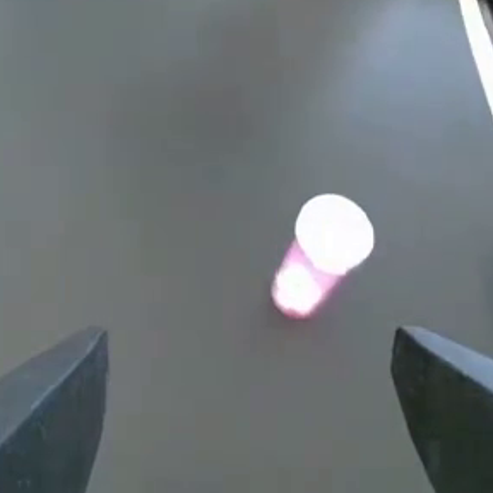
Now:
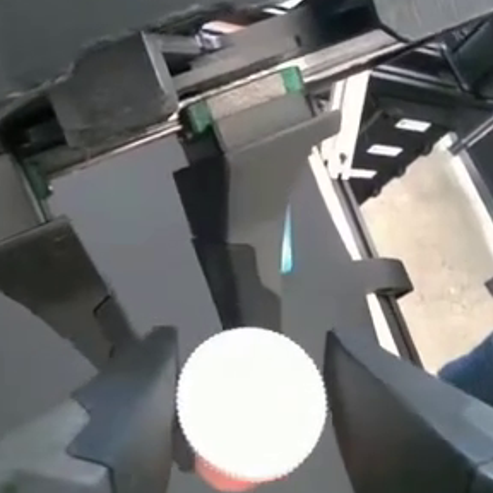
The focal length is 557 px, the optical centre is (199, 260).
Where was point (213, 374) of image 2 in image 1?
moved
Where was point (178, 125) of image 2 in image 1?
out of view
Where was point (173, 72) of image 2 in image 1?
out of view
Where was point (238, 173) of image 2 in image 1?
out of view
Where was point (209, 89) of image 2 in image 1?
out of view
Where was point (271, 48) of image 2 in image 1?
out of view
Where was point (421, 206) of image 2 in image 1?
out of view
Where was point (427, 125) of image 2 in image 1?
out of view
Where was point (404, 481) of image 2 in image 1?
on the gripper
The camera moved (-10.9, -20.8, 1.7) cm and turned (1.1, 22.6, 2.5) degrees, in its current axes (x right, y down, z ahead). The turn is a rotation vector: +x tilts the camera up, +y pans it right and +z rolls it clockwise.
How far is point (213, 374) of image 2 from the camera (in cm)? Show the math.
Match in image 1: it moved, so can't triangulate
Estimated depth ~ 9.7 cm
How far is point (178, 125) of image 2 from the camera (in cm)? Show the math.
Match in image 1: out of view, so can't triangulate
Estimated depth ~ 12.9 cm
